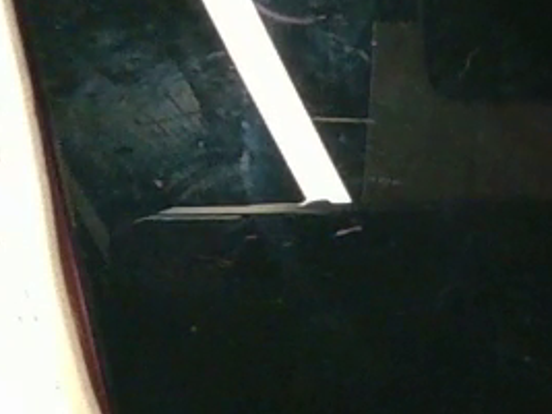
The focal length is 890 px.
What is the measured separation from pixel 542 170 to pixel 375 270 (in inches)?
0.66

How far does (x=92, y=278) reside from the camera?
0.081m

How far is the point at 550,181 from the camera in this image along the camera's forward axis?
7.1 centimetres

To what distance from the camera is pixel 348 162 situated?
7.6 centimetres

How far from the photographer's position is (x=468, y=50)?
0.071m

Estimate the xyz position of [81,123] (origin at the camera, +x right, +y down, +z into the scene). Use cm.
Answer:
(-1.5, -0.7, 8.0)

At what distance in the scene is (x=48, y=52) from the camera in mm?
80

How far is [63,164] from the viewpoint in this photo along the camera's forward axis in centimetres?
8.0

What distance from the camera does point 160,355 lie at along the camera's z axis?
0.268ft

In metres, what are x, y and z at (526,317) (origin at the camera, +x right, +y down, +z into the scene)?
(0.021, 0.009, 0.074)

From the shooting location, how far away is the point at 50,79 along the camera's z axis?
8.0 cm

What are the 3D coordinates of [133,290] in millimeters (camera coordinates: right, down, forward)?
(-11, 7, 81)

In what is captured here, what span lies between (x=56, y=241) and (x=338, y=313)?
2.4 cm

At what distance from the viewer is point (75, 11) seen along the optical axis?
0.079m
